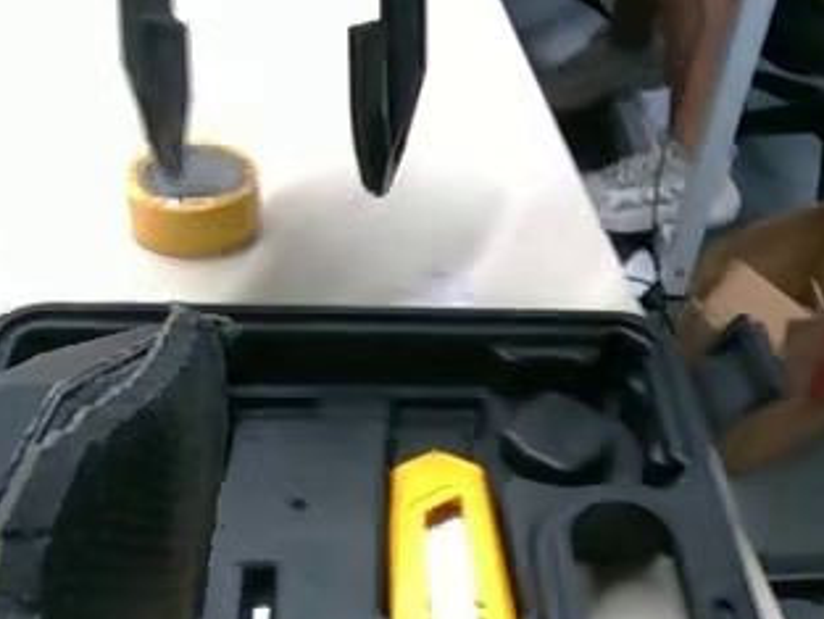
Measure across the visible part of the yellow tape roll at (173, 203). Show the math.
Actual span ≈ 4.5 cm
Edge pixels: (129, 210), (256, 191)
Span in pixels = √((256 - 129)² + (210 - 191)²) = 128 px
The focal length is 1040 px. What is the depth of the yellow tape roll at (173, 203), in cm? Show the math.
Depth = focal length · actual span / span in pixels = 1040 · 4.5 / 128 = 36.6 cm
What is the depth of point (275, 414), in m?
0.292
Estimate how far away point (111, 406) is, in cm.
7.0
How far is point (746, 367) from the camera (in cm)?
28.2
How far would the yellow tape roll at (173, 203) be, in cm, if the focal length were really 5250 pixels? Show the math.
Depth = focal length · actual span / span in pixels = 5250 · 4.5 / 128 = 184.6 cm
